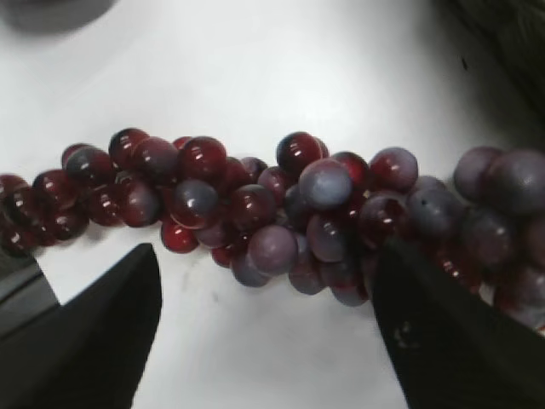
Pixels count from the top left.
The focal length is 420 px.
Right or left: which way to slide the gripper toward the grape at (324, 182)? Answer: Right
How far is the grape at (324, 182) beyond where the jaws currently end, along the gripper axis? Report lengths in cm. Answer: About 2 centimetres
